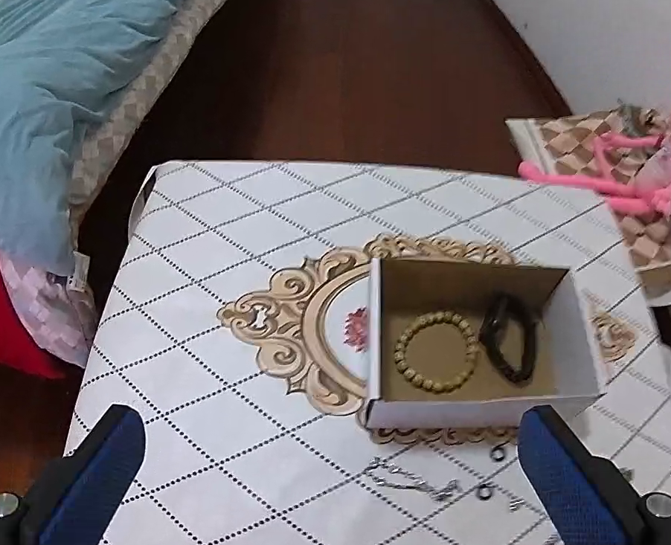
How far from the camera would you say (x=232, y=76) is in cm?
146.2

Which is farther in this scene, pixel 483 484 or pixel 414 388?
pixel 414 388

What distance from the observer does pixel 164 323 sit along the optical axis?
1.310 ft

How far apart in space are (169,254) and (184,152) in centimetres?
87.8

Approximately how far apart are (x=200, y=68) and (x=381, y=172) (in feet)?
4.234

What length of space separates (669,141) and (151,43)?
3.321ft

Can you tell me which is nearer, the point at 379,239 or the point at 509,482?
the point at 509,482

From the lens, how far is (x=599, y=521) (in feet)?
0.223

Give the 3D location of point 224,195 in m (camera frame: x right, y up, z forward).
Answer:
(-0.124, 0.086, 0.496)

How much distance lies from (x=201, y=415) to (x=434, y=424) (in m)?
0.188

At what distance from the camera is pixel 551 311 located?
389 millimetres

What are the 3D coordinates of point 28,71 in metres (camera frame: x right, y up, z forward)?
(-0.369, 0.244, 0.420)

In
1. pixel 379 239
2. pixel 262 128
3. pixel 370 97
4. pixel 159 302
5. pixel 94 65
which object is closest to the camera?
pixel 159 302

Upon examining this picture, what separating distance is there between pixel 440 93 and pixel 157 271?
129.4 cm

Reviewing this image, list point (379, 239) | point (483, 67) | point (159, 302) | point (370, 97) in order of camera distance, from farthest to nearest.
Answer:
point (483, 67) → point (370, 97) → point (379, 239) → point (159, 302)

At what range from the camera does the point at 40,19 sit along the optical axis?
58.5 centimetres

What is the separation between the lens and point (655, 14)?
768mm

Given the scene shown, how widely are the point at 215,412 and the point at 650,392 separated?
1.349 ft

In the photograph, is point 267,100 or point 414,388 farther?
point 267,100

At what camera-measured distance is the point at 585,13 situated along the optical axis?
109.8 centimetres

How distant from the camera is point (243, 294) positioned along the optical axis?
1.386 feet

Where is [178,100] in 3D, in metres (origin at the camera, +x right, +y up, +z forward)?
(-0.519, 0.572, 1.373)

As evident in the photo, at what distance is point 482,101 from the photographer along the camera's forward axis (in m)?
1.432
